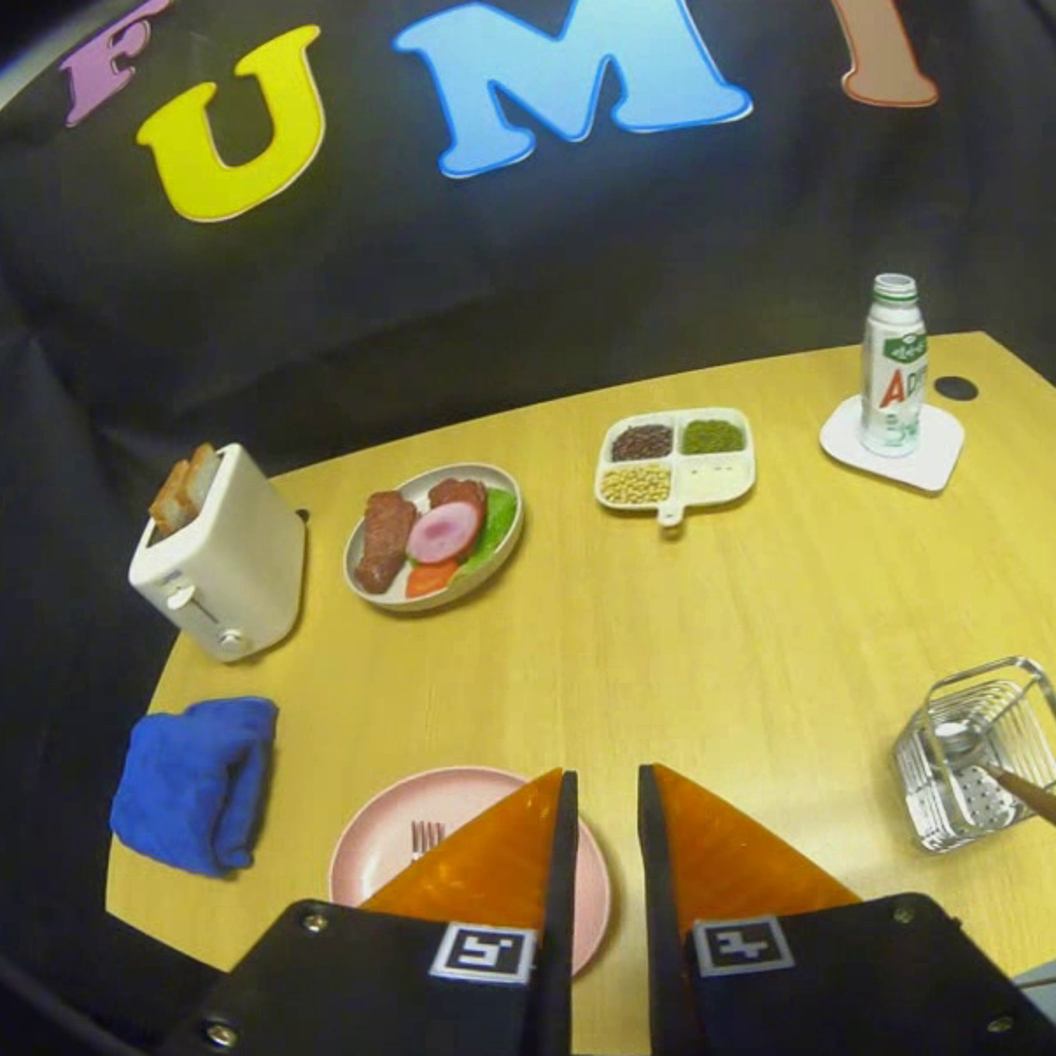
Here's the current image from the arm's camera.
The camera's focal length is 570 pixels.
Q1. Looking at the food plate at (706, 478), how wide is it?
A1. ~6.4 inches

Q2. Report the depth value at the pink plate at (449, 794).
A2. ~13.4 inches

